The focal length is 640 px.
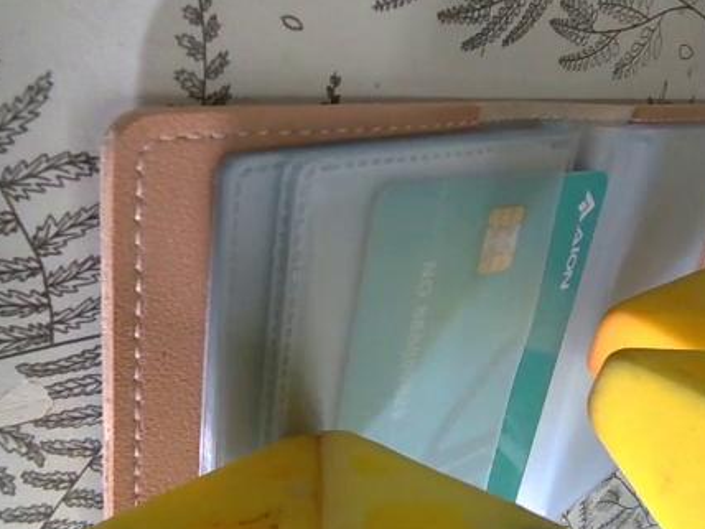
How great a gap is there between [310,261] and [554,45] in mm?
63

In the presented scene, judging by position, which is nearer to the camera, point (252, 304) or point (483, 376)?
point (252, 304)

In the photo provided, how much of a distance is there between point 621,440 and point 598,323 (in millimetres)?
33

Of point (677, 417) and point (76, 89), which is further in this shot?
point (677, 417)

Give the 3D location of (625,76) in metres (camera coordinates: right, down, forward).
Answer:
(0.054, -0.037, 0.129)

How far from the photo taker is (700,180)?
0.154m

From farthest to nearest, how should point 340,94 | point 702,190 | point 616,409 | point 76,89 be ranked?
point 702,190 > point 616,409 > point 340,94 > point 76,89

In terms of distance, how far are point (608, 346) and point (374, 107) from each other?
0.076m

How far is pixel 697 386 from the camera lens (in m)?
0.099

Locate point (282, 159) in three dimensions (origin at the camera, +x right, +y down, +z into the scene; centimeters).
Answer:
(-0.8, -1.3, 7.5)

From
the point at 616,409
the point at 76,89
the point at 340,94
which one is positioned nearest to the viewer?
the point at 76,89

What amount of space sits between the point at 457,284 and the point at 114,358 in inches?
2.05

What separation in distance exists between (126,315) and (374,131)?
4.0 cm

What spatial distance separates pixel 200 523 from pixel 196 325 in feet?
0.075

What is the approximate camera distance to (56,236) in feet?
0.230

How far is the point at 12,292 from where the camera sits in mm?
70

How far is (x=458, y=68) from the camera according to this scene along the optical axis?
0.326ft

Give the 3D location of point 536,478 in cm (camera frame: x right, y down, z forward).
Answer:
(4.2, 4.9, 15.3)

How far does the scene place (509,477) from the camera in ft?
0.457

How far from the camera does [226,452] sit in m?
0.088

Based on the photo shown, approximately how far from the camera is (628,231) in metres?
0.138

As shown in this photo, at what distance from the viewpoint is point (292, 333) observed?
8.4 centimetres

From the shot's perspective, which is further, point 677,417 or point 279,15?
point 677,417
